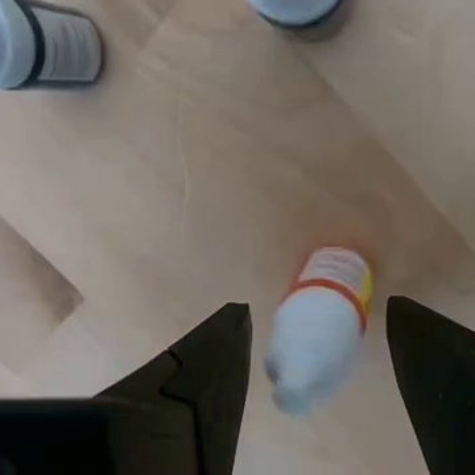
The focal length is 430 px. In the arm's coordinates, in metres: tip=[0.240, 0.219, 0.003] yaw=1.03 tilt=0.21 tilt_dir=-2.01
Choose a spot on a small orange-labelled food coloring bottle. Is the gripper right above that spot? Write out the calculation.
Small orange-labelled food coloring bottle: at (319, 329)
Spot straight below the gripper: (320, 312)
Gap right in the picture ≈ 0.002 m
Gap up in the picture ≈ 0.012 m, after correcting for the viewing angle (in raw pixels, the point is below the landing spot)
Picture right, in the arm's axes = (cos(yaw), sin(yaw)) = (cos(1.03), sin(1.03)) = (0.515, 0.857)
Picture up, in the arm's axes = (-sin(yaw), cos(yaw)) = (-0.857, 0.515)
Move = gap right × picture right + gap up × picture up = 0.002 × (0.515, 0.857) + 0.012 × (-0.857, 0.515) = (-0.009, 0.008) m
New position = tip + move = (0.240, 0.219) + (-0.009, 0.008) = (0.231, 0.227) m
Length of the move = √((-0.009)² + 0.008²) = 0.012 m
Lined up (within 0.02 m)? 0.012 < 0.02, so yes
